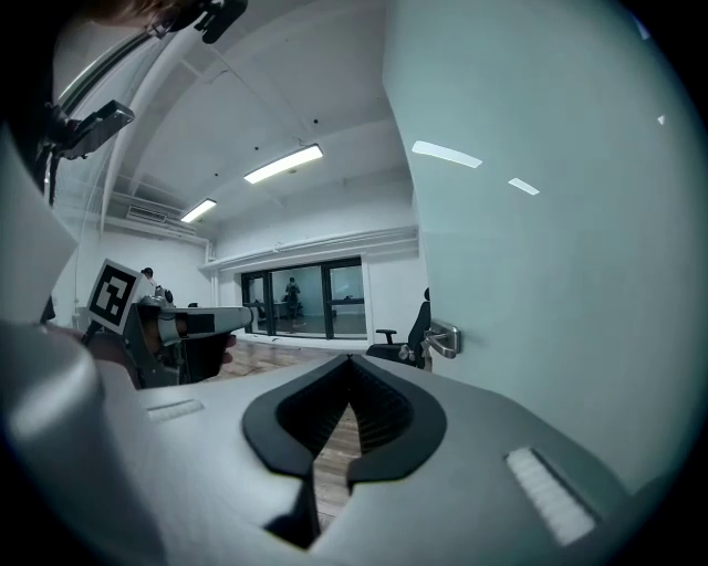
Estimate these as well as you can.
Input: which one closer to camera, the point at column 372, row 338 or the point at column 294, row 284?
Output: the point at column 372, row 338
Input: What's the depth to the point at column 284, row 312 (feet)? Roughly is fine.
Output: 12 ft
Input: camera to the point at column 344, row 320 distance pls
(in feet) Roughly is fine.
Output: 11 ft
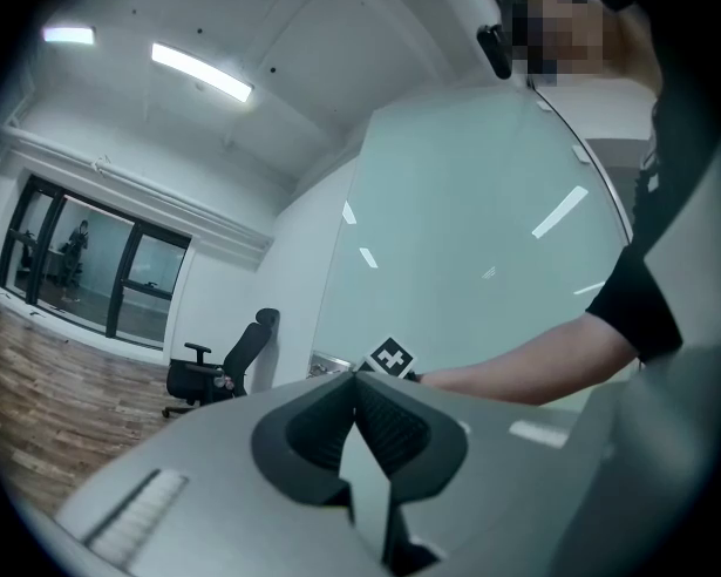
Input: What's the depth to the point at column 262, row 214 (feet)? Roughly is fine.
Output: 7 ft
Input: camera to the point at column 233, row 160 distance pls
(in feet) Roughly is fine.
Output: 6 ft
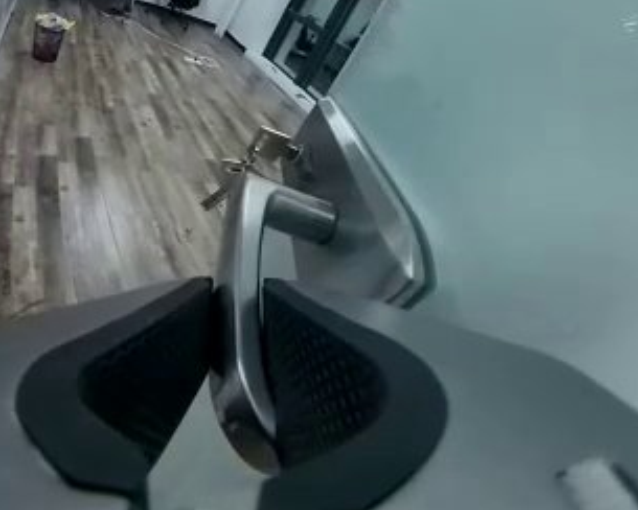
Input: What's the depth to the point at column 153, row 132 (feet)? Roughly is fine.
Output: 5 ft
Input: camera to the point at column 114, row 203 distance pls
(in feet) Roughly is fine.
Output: 4 ft
